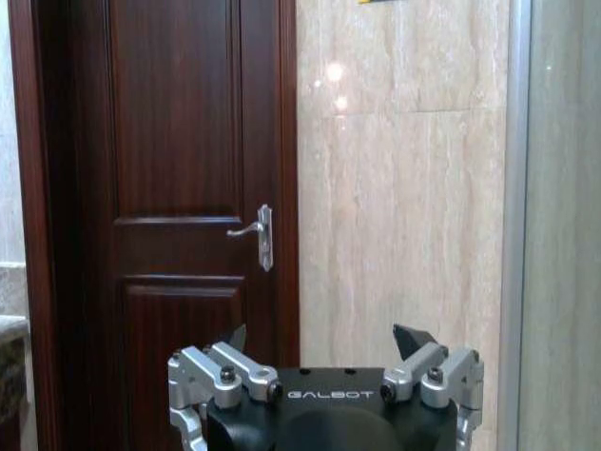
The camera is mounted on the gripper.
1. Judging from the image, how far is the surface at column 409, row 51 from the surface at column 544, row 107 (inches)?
12.0
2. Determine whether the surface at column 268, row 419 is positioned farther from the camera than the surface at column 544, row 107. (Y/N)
N
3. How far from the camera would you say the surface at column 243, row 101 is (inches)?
36.1
